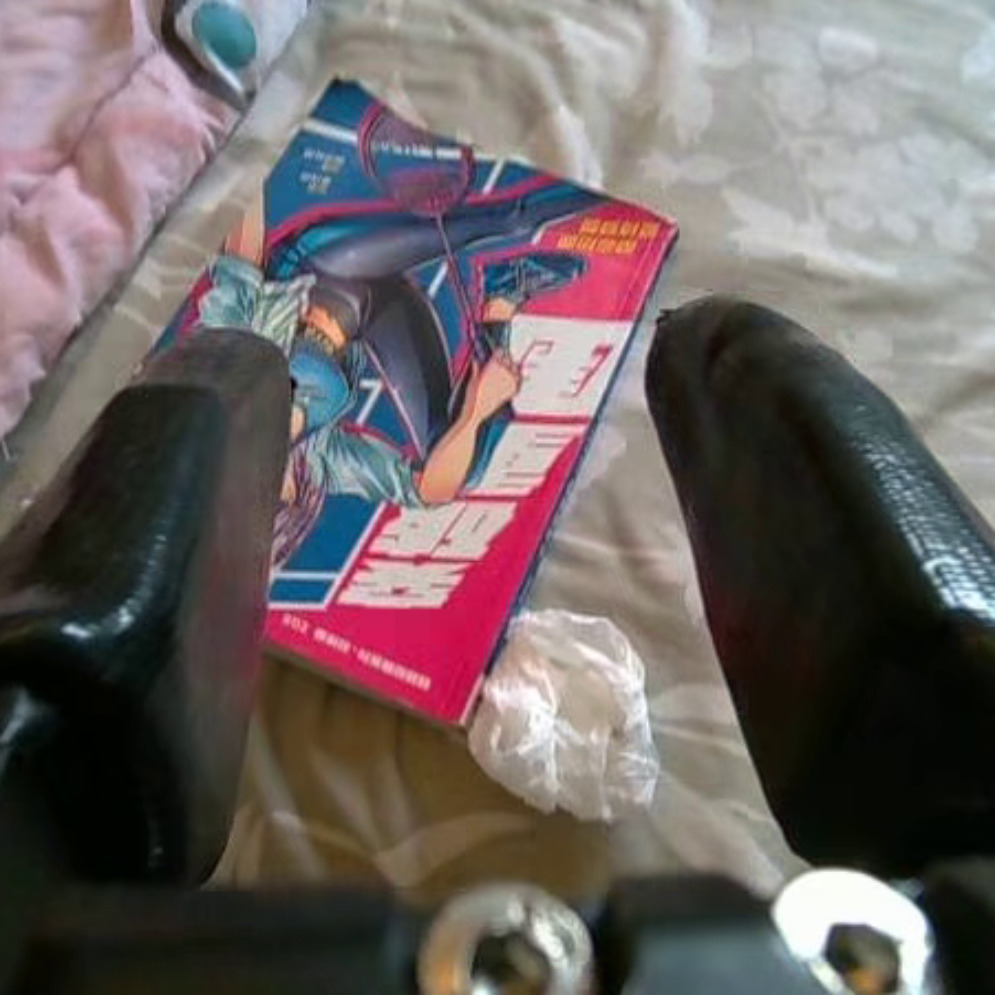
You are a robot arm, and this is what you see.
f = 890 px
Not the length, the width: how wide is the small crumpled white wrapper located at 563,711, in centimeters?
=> approx. 4.7 centimeters
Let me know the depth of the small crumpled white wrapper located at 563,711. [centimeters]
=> approx. 24.0 centimeters
